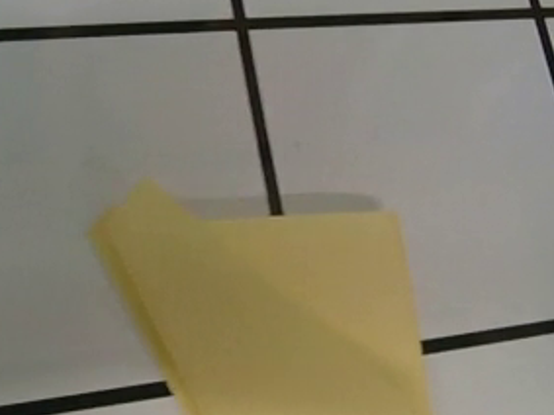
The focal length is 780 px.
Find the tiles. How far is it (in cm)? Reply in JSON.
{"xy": [57, 181], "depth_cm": 20.1}
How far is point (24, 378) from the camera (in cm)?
18.7
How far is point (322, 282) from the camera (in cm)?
20.9
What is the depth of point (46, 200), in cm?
19.9
